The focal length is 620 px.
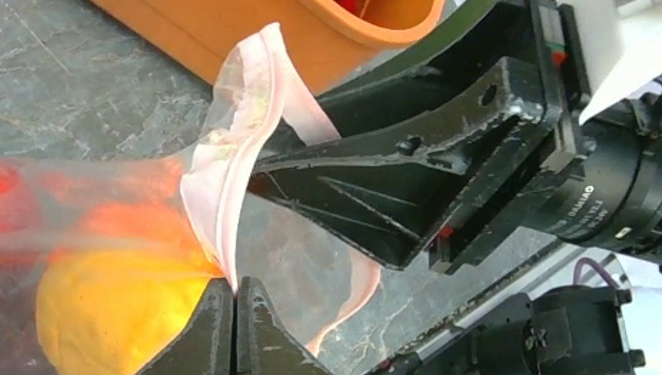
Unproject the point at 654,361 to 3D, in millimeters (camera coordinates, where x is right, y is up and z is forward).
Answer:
(230, -126, 473)

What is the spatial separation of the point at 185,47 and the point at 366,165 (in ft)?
0.95

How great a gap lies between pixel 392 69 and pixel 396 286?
0.35m

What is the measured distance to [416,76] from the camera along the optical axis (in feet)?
0.81

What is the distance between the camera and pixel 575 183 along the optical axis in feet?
0.74

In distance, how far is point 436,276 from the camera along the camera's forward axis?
61.4 cm

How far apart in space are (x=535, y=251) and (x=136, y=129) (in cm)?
47.5

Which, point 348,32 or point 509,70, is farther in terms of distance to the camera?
point 348,32

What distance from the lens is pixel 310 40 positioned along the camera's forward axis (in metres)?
0.43

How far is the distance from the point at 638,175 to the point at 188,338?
184 mm

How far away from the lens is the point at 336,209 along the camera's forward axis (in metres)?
0.26

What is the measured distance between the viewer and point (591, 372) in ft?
1.59

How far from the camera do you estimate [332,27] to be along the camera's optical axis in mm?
413

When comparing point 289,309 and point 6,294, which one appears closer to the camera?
point 6,294

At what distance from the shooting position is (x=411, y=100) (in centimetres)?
25.3

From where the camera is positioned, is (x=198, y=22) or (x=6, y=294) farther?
(x=198, y=22)

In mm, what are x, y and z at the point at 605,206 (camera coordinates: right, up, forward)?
(95, -7, 232)

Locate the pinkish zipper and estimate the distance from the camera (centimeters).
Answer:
[236,142], 16.4 centimeters
